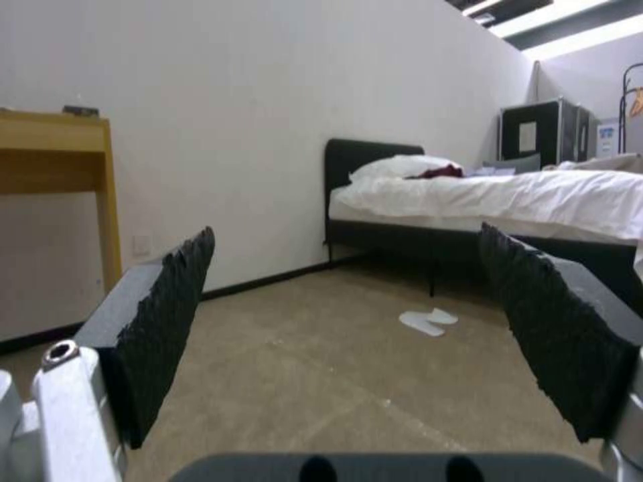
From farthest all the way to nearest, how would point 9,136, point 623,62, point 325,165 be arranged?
point 623,62 → point 325,165 → point 9,136

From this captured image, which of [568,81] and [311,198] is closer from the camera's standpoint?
[311,198]

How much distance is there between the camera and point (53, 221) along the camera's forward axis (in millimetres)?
1654

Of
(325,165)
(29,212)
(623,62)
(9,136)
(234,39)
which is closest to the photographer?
(9,136)

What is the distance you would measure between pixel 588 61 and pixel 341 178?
4.210m

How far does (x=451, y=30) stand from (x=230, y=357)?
365.5 cm

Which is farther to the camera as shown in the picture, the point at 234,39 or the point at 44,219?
the point at 234,39

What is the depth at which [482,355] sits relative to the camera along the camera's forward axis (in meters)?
1.338

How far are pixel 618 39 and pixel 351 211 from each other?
14.518 ft

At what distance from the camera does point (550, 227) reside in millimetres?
1469

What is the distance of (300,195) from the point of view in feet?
8.349

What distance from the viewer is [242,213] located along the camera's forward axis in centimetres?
224.9

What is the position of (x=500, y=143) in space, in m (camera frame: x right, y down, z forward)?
(2.558, -1.075, 4.673)

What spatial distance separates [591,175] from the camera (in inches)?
55.83

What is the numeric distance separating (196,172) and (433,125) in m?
2.627

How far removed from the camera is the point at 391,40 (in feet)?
10.045

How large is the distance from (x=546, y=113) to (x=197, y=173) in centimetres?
443.5

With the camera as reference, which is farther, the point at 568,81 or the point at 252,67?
the point at 568,81

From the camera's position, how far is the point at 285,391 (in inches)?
46.05

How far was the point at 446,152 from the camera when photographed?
379.4 cm

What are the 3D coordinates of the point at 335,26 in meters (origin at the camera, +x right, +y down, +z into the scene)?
(0.100, -1.322, 2.639)

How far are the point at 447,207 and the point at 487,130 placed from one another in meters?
3.081

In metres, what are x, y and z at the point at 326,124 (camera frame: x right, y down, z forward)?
(0.029, -0.728, 2.660)
